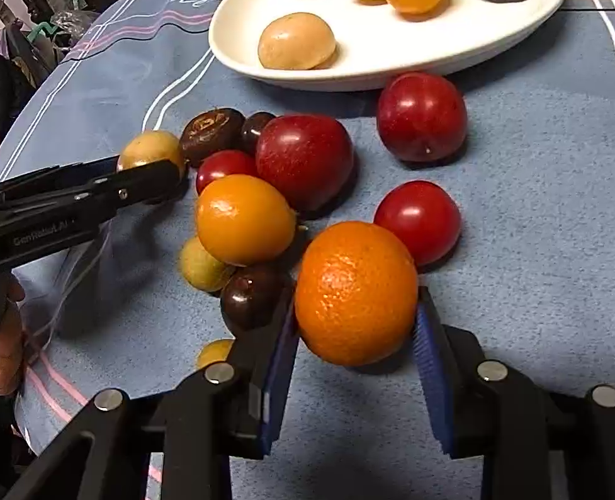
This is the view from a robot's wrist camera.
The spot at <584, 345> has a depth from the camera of 0.10 m.
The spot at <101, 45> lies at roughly 0.42 m from the camera.
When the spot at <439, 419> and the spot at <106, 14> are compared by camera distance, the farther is the spot at <106, 14>.
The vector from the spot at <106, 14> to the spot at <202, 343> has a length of 0.61 m.
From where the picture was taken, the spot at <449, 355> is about 0.08 m away.
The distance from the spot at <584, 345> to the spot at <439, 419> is 0.07 m.
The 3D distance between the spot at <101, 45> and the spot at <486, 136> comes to 0.50 m.
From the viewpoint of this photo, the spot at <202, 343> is 0.16 m away.
